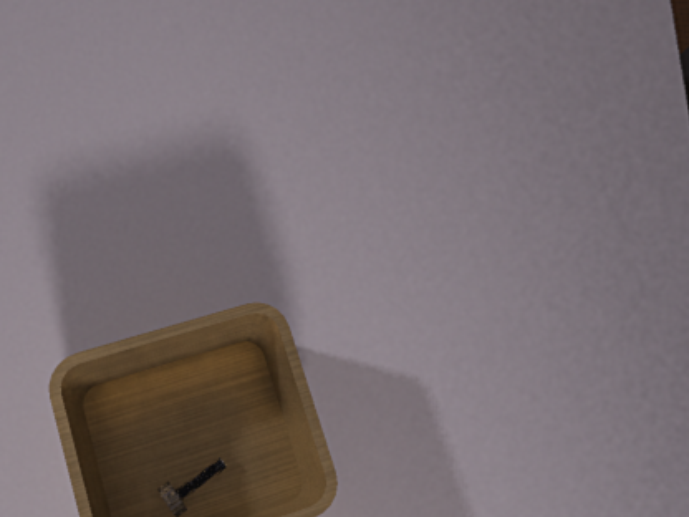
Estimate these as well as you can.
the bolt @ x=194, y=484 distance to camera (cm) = 34.1
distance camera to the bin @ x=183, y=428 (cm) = 35.4
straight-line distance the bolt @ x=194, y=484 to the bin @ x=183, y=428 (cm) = 2.6
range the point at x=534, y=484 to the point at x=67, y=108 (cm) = 28.0
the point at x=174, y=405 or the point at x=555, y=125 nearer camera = point at x=174, y=405
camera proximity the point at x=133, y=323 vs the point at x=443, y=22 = point at x=133, y=323
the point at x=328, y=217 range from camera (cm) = 39.5
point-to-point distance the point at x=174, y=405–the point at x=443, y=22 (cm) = 24.0
